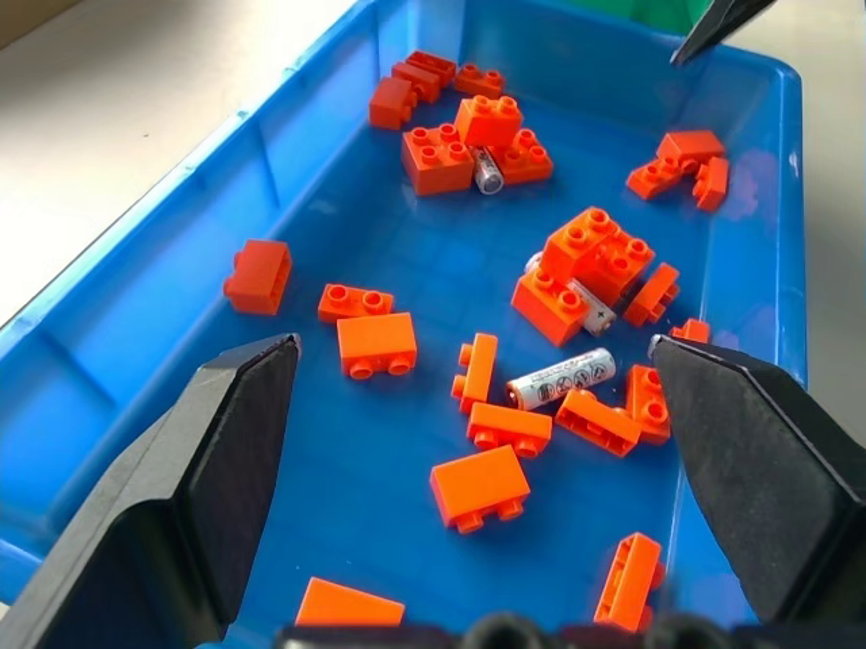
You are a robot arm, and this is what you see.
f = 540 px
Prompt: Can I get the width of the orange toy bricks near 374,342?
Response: Around 29 mm.

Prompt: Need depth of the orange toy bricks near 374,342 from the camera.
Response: Around 209 mm.

